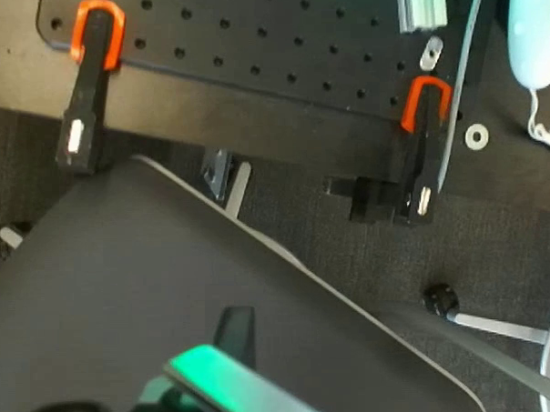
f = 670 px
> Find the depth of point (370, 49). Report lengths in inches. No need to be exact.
19 inches or so.
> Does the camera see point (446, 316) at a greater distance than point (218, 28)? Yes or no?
yes
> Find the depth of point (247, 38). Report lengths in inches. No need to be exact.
18 inches or so.
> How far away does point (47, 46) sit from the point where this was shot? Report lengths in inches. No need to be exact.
18 inches from the camera.
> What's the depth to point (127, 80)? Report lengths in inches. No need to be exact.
Roughly 18 inches from the viewpoint.
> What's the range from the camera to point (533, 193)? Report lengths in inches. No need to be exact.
Around 20 inches.
